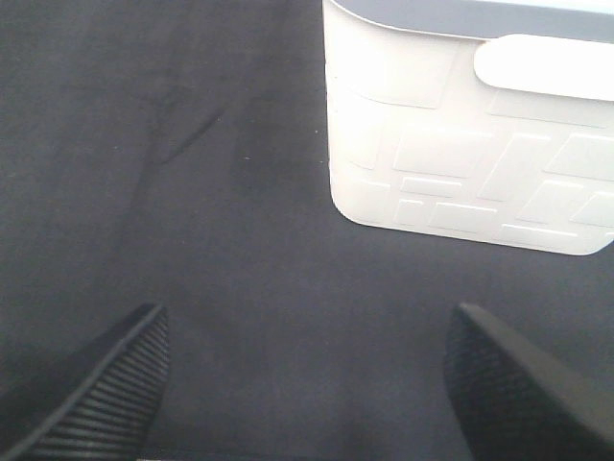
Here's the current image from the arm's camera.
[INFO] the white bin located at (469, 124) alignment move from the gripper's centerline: 87 millimetres right, 26 millimetres up
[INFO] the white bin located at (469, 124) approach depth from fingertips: 148 millimetres
